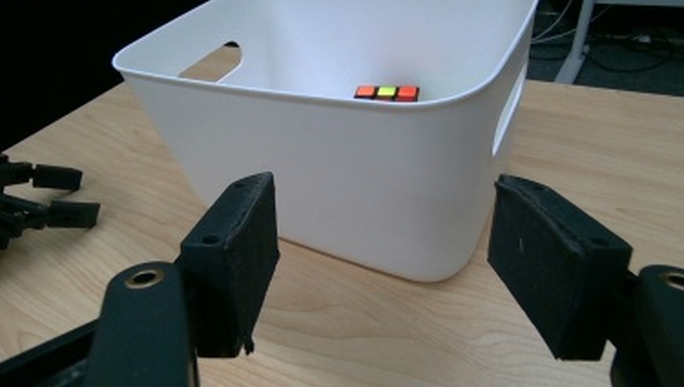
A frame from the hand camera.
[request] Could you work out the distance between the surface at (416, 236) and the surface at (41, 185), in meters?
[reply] Close to 0.391 m.
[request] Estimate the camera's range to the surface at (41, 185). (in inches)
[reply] Roughly 15.9 in.
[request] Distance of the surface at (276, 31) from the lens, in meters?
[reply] It's about 0.388 m away.
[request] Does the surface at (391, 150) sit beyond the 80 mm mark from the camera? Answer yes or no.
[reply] yes
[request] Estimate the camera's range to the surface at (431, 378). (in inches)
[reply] Close to 8.9 in.
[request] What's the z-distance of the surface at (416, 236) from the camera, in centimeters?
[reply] Around 22.9 cm.
